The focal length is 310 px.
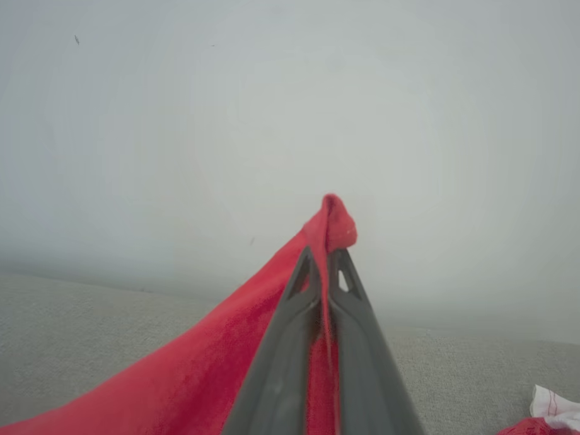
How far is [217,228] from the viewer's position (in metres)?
0.462

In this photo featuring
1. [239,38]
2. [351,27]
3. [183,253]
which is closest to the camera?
[351,27]

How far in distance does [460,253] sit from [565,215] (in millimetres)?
129

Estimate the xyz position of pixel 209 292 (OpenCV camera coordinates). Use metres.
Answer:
(-0.131, 0.124, 0.520)

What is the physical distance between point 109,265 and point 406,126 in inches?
20.03

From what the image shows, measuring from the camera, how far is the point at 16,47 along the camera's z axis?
1.395 ft

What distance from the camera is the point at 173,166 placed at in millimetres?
438

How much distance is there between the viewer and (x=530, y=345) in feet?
0.882

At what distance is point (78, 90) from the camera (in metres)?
0.427

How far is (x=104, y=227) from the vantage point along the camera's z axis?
0.514 m

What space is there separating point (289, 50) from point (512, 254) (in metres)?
0.366

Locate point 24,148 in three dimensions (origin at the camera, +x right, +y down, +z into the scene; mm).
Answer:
(-374, -97, 488)

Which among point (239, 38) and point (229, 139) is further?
point (229, 139)

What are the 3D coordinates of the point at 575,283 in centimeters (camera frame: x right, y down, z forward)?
(38.3, 8.7, 35.2)

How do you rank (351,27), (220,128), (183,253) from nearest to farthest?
1. (351,27)
2. (220,128)
3. (183,253)

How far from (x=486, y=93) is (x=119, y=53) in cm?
41.2

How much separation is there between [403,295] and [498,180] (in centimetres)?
20.2

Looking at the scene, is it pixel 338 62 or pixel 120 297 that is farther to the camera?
pixel 120 297

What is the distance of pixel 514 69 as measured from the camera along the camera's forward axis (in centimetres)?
28.9

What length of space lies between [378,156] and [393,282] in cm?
18.4

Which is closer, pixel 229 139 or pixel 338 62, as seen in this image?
pixel 338 62

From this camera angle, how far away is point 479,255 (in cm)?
37.3

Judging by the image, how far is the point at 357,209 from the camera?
39.4 cm
